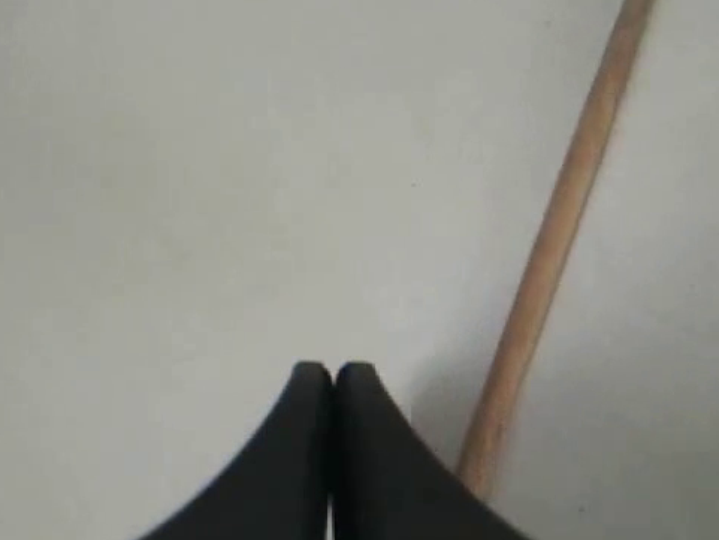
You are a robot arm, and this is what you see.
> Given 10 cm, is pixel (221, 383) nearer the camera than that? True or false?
False
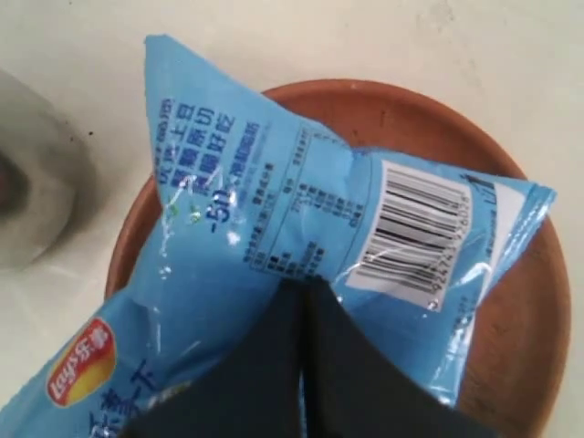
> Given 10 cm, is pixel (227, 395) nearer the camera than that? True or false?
True
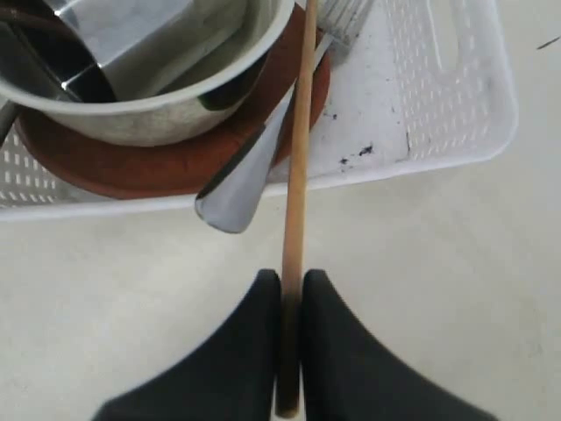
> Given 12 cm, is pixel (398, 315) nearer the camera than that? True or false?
False
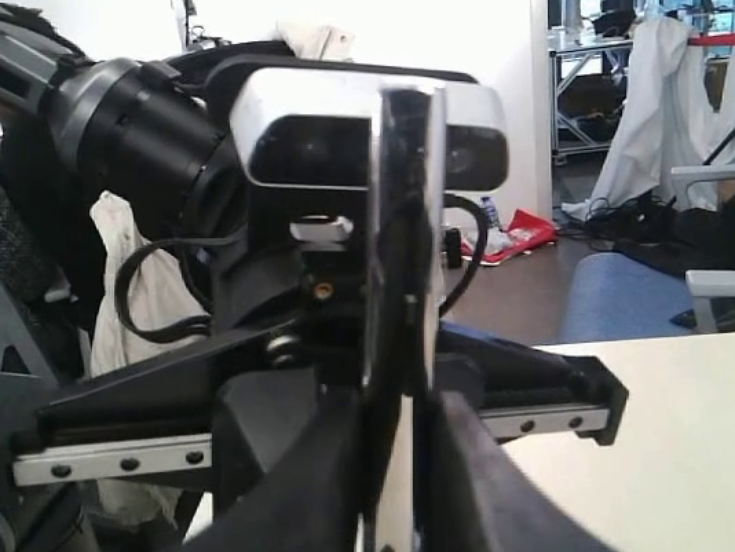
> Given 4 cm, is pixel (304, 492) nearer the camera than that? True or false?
False
